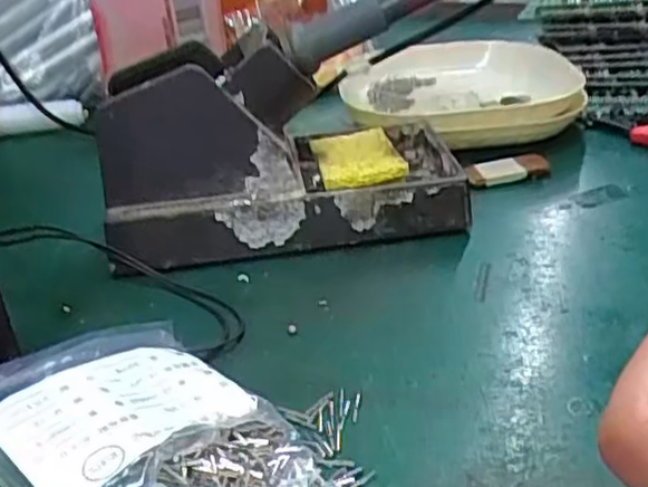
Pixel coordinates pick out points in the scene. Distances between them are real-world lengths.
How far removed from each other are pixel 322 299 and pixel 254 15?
27.3 cm

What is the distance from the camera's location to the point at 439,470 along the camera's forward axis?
21.6 cm

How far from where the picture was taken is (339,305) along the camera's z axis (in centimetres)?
29.6

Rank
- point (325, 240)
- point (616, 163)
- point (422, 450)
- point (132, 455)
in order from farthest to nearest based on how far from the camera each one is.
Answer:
point (616, 163), point (325, 240), point (422, 450), point (132, 455)

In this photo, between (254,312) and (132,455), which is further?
(254,312)

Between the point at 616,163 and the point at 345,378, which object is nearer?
the point at 345,378

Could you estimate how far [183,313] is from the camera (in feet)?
0.971

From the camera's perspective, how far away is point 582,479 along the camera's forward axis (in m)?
0.208

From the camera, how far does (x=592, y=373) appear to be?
247 millimetres

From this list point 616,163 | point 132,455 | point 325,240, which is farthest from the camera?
point 616,163

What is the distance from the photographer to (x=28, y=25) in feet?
1.699

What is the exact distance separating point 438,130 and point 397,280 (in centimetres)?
11.8

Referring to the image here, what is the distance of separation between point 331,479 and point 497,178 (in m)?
0.214

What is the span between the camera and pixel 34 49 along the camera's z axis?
0.509 metres

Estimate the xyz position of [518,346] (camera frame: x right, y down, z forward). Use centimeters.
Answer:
(6.9, 3.7, 26.2)

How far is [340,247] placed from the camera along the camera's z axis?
332 mm

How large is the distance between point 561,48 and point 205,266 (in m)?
0.299

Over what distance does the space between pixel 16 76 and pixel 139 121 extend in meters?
0.235

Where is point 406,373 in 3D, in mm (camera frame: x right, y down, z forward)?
(28, 45, 256)

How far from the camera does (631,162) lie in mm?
392

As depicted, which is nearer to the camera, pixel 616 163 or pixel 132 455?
pixel 132 455

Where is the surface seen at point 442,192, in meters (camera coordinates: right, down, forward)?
(0.052, -0.022, 0.326)

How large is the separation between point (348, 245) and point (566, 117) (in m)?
0.166
